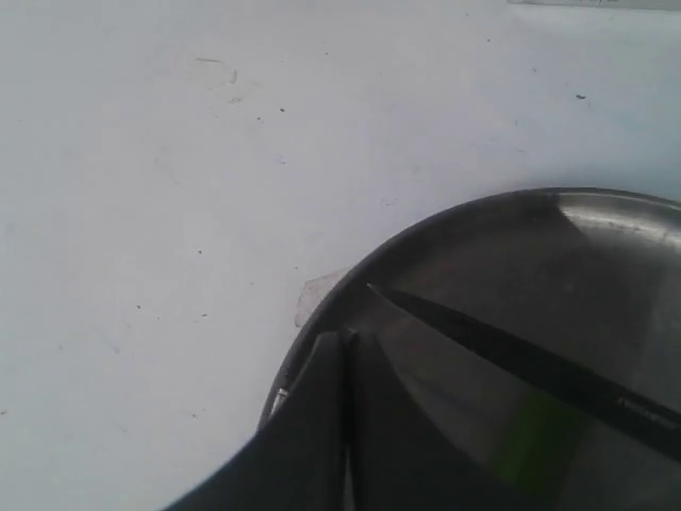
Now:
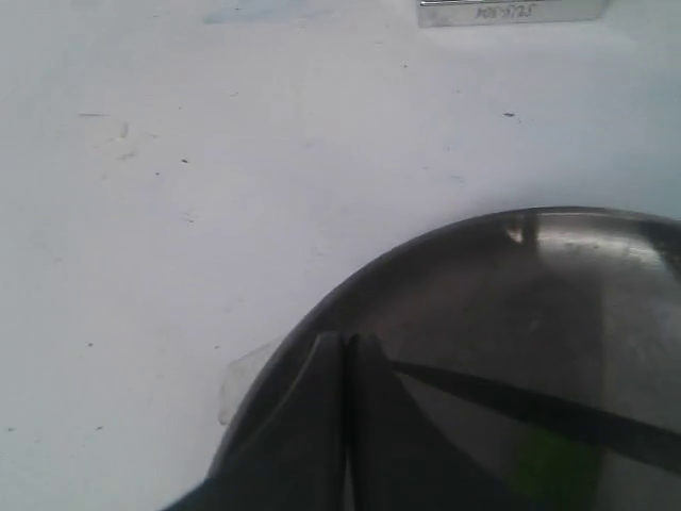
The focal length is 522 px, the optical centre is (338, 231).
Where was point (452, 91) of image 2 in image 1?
[530, 69]
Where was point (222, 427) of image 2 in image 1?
[296, 329]
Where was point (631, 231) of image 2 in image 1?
[671, 219]
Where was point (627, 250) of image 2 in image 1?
[665, 236]
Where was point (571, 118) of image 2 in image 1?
[639, 107]
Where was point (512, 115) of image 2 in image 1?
[583, 98]
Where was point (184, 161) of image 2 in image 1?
[282, 110]
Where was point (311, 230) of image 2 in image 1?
[383, 183]
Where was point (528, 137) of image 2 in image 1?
[594, 121]
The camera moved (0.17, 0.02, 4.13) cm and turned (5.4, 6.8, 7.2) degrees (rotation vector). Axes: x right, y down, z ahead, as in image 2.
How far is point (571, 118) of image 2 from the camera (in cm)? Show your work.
In image 1: (639, 107)
Lens distortion: small
Without the rotation = (639, 107) rotated by (-5.4, -6.8, -7.2) degrees = (543, 133)
Parallax in x = 543 - 571 = -28 px
Pixels from centre = 543 - 338 = 205 px
Depth = (focal length · move right - pixels from centre · move ahead) / parallax = (522 · 0.17 - 205 · 4.13) / (-28) = (88.74 - 846.65) / (-28) = -757.91 / (-28) = 27.1 cm
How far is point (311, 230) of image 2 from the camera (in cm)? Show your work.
In image 1: (383, 183)
Lens distortion: small
Without the rotation = (383, 183) rotated by (-5.4, -6.8, -7.2) degrees = (318, 231)
Parallax in x = 318 - 311 = 7 px, too small to triangulate
Estimated depth ≈ 24.3 cm
